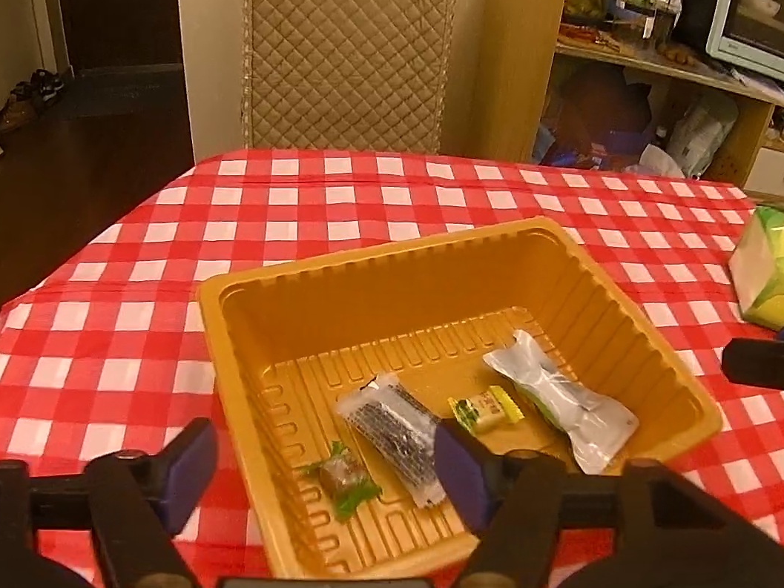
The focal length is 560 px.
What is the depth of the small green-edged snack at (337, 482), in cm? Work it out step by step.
Physical span: about 2.7 cm
Opposite edges: (324, 492), (362, 464)
Apparent span = sqrt((362 - 324)^2 + (492 - 464)^2) = 47 px
Distance from the camera = focal length * physical span / apparent span = 560 * 2.7 / 47 = 32.2 cm
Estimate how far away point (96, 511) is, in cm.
7.7
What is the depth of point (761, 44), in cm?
85.1
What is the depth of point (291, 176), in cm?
55.2
